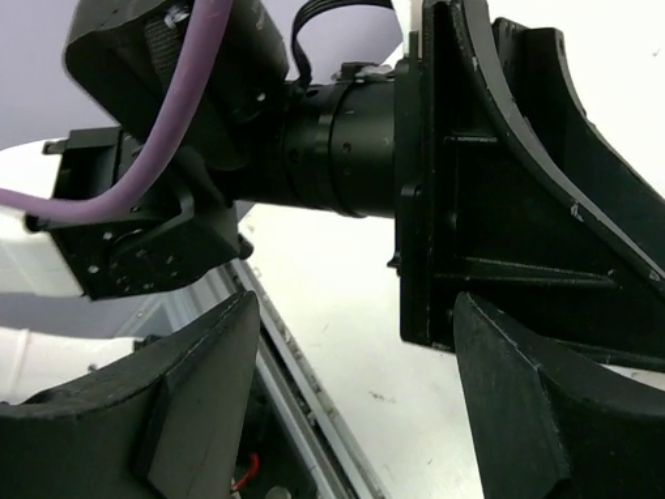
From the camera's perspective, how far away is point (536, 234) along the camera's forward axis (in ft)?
0.469

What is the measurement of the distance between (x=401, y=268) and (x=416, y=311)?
14 millimetres

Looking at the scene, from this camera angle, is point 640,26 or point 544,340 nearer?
point 544,340

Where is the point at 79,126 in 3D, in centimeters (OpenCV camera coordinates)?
(-27.3, -13.4, 56.0)

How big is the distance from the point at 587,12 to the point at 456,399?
0.387 meters

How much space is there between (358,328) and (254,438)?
0.138 meters

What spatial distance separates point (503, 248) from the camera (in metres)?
0.149

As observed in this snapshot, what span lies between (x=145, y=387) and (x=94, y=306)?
0.682m

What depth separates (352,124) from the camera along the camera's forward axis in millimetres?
186

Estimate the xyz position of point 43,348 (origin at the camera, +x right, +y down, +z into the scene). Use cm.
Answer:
(-20.1, 6.9, 36.9)

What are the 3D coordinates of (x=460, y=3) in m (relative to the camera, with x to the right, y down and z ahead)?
(0.033, -0.064, 0.128)

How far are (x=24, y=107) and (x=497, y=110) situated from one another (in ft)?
1.783

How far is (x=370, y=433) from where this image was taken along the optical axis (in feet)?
1.412

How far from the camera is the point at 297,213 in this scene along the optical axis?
1.997ft

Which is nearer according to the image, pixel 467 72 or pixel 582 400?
pixel 582 400

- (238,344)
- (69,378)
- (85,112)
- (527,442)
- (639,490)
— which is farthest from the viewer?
(85,112)

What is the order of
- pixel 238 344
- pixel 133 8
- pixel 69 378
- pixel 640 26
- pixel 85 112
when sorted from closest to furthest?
pixel 238 344, pixel 133 8, pixel 69 378, pixel 640 26, pixel 85 112

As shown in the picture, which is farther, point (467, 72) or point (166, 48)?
point (166, 48)

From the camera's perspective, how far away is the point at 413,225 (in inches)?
5.83

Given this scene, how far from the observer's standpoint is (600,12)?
1.540 feet

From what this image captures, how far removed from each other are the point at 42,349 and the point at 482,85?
35.6 cm

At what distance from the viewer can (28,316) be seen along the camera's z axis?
2.156ft

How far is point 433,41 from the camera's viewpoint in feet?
0.435
